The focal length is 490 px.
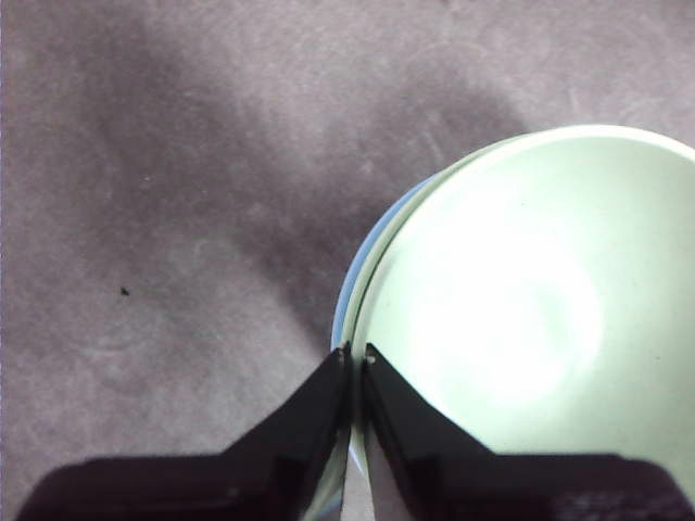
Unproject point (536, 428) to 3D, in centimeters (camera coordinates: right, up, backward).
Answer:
(6.3, -5.8, -17.2)

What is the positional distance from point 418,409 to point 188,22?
0.201 m

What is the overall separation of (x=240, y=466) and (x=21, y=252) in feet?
0.643

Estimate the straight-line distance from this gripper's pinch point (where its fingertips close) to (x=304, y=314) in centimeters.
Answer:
9.0

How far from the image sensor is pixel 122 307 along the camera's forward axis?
0.209m

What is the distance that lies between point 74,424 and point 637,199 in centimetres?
22.7

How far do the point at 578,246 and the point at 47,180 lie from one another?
0.209 metres

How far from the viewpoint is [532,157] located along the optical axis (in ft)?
0.474

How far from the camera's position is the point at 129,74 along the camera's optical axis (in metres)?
0.213

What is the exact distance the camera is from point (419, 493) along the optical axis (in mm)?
67

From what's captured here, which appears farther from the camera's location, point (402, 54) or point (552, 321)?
point (402, 54)

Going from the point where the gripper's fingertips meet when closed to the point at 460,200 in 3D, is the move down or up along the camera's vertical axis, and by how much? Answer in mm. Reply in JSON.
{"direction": "up", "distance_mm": 46}

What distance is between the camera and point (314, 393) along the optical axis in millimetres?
101

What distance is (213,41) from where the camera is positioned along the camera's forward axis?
8.60 inches

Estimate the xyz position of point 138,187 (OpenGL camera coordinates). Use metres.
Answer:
(-0.093, 0.032, -0.211)

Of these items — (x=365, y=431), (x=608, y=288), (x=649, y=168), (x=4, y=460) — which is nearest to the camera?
(x=365, y=431)

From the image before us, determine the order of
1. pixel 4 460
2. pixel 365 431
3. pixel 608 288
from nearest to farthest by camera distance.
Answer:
1. pixel 365 431
2. pixel 608 288
3. pixel 4 460

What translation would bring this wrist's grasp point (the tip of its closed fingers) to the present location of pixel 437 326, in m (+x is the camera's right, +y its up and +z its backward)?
(0.028, 0.005, -0.035)

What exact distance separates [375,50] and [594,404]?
173 millimetres

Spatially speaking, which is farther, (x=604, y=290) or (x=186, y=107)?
(x=186, y=107)

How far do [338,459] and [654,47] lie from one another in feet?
0.834

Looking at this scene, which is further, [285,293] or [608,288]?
[285,293]

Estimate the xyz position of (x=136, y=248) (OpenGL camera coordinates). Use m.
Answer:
(-0.093, 0.006, -0.211)

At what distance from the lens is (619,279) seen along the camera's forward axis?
0.166 metres

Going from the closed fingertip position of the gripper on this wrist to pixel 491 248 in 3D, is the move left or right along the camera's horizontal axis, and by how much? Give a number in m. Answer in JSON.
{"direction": "right", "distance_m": 0.045}

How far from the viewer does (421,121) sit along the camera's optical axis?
0.229m

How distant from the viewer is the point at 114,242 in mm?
210
